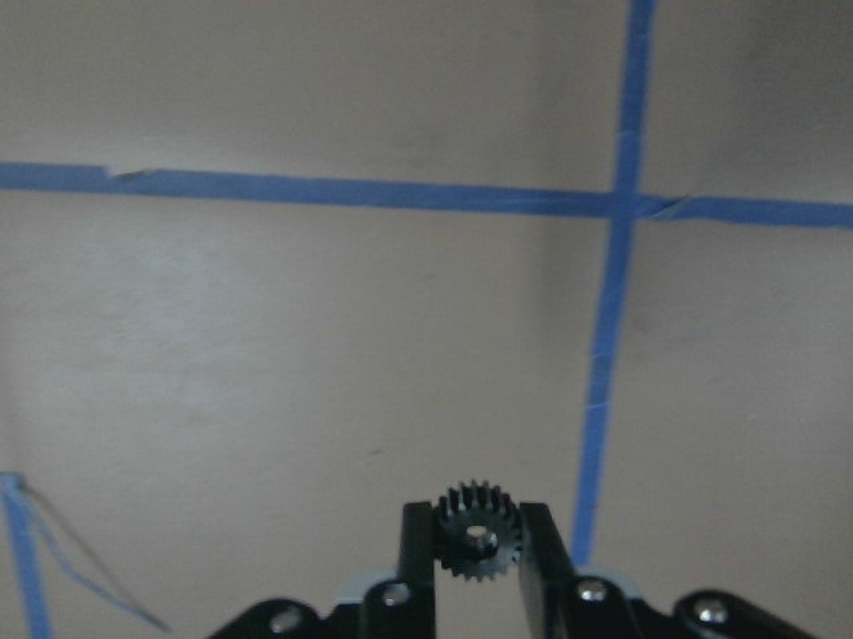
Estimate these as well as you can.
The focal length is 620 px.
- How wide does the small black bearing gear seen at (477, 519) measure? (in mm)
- 19 millimeters
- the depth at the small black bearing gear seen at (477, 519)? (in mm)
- 142 millimeters
